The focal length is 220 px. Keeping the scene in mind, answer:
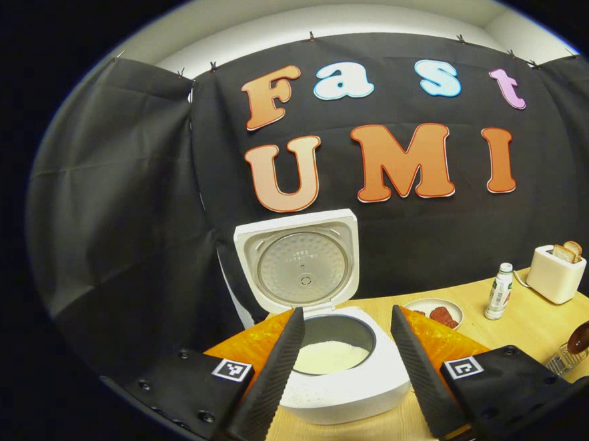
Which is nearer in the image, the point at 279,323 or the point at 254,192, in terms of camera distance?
the point at 279,323

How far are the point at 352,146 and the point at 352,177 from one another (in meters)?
0.13

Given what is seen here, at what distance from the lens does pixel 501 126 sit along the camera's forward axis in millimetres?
436

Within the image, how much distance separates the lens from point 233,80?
86.8 cm

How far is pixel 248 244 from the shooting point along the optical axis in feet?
1.33

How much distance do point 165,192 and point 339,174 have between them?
0.71 metres

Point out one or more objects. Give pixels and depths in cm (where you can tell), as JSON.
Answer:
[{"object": "small bottle", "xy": [499, 292], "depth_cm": 32.0}, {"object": "wooden table", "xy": [517, 328]}, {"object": "wire chopstick holder", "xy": [560, 362]}, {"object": "rice cooker", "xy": [343, 382]}, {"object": "toaster", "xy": [555, 273]}]

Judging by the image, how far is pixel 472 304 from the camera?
1.430 ft

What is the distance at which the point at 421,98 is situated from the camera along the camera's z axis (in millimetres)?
550

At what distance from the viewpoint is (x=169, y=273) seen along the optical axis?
71.5cm

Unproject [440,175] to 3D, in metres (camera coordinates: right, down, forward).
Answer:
(0.477, -0.180, 0.576)

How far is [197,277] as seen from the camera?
862 mm

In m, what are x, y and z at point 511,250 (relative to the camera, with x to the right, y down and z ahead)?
(0.835, 0.132, 0.499)

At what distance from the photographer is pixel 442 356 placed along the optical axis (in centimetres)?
6.0

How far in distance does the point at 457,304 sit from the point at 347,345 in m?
0.40

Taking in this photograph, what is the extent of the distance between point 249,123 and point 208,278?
2.698 ft

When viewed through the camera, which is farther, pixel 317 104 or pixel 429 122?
pixel 317 104

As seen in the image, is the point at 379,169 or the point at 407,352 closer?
the point at 407,352
